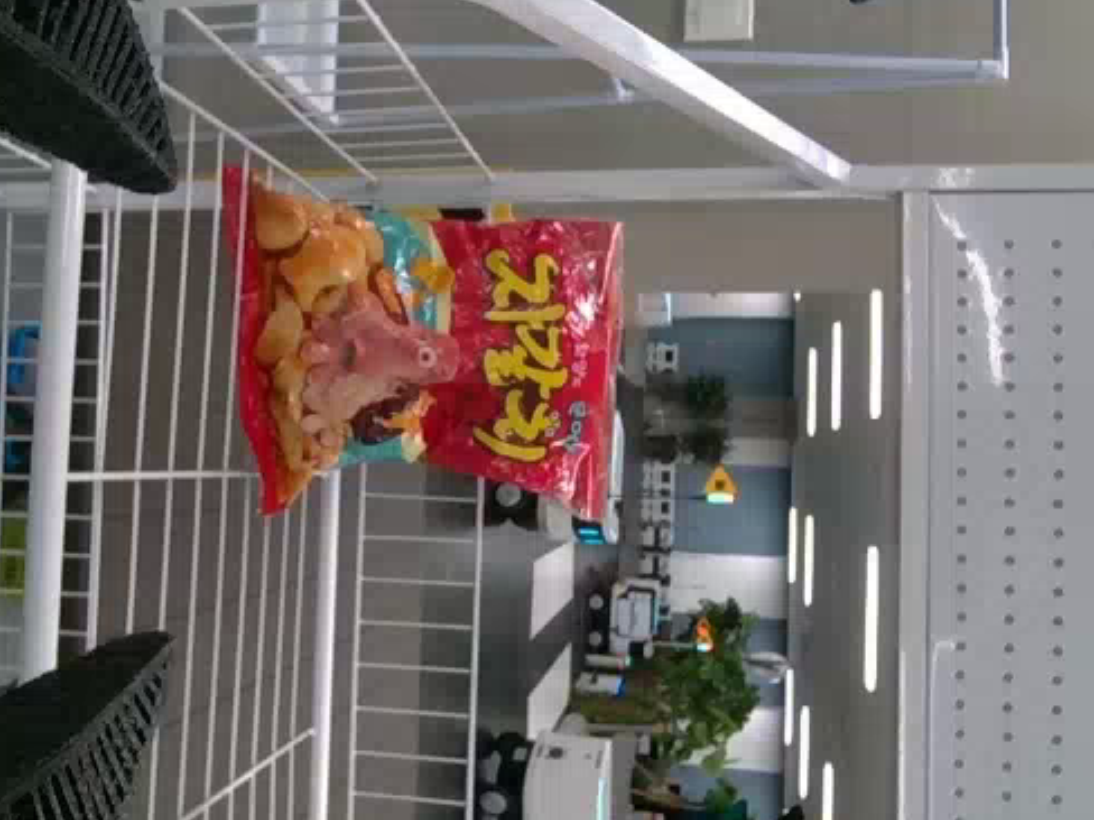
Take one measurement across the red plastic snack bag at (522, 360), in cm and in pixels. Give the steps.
Actual size: about 14.8 cm
Endpoints: (518, 484), (528, 222)
Size in the image = sqrt((528 - 518)^2 + (484 - 222)^2) = 262 px
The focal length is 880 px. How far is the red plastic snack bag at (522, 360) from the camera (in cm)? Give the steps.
Distance from the camera = focal length * actual size / size in the image = 880 * 14.8 / 262 = 49.7 cm
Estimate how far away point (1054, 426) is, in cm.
48.3
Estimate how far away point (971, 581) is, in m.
0.486
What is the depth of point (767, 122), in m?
0.437
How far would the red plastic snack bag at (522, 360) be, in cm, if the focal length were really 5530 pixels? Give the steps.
Distance from the camera = focal length * actual size / size in the image = 5530 * 14.8 / 262 = 312.4 cm
